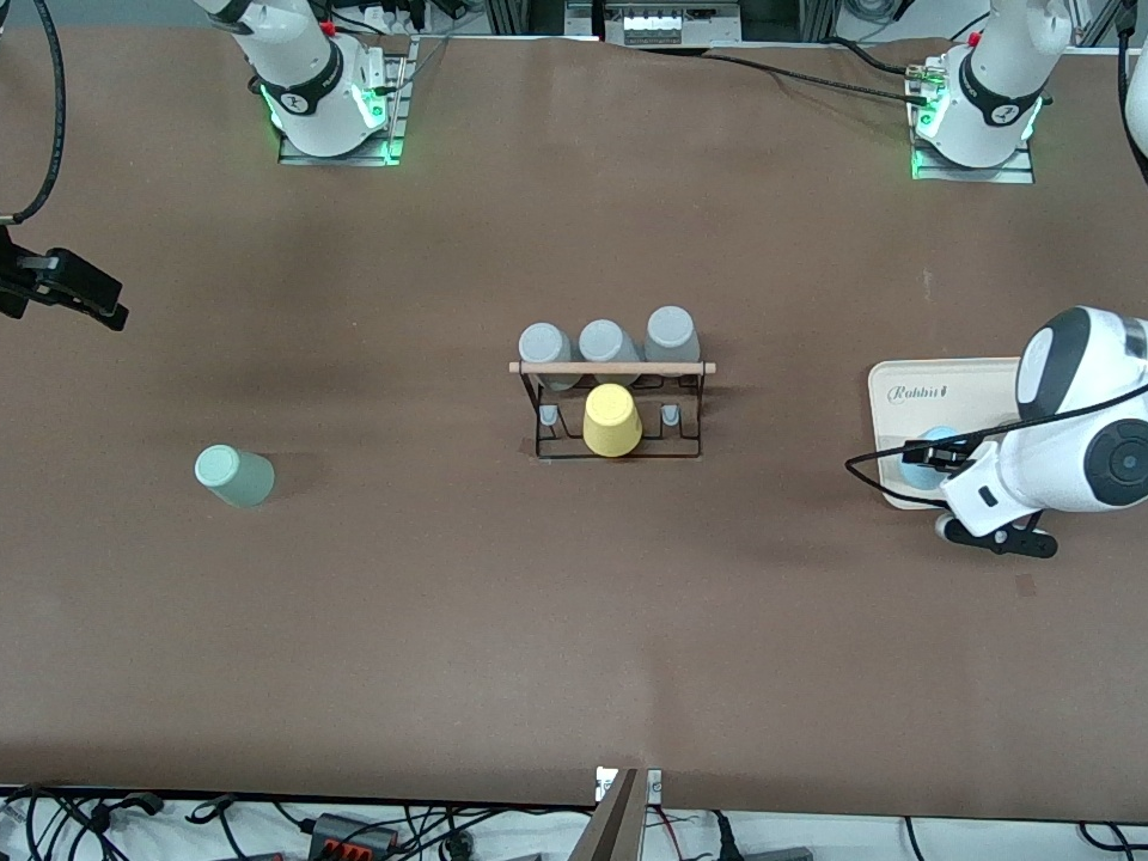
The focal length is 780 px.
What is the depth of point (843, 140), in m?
1.284
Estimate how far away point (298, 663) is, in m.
1.014
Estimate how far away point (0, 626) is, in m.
1.031
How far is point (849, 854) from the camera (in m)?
0.948
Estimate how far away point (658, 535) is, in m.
1.072
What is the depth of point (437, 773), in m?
0.970
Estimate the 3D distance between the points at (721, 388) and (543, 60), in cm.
66.2
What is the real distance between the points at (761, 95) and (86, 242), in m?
1.104
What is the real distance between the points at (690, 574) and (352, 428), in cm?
52.6
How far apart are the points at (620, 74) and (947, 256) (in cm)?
61.8
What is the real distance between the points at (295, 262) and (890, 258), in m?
0.921
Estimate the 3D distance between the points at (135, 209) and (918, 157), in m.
1.264
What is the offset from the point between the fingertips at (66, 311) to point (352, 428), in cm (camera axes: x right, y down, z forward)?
8.6, 10.2, 43.9
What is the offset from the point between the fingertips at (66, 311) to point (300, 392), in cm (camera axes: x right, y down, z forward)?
0.4, 4.9, 45.7
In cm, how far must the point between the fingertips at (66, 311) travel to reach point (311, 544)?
46.5
